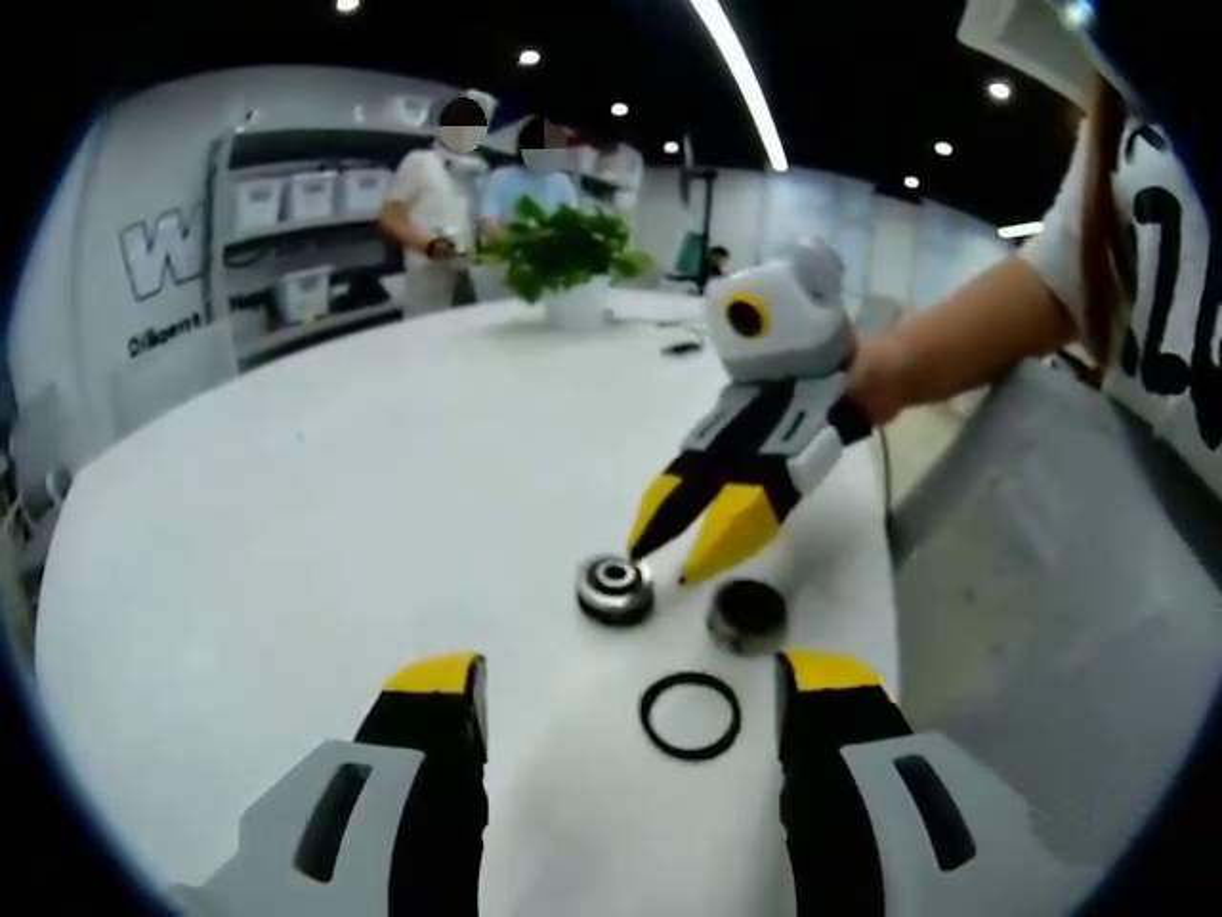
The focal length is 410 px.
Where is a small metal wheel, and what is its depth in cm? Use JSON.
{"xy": [613, 583], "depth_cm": 20.5}
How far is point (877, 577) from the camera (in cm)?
23.6
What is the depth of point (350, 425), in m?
0.40
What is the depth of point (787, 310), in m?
0.19
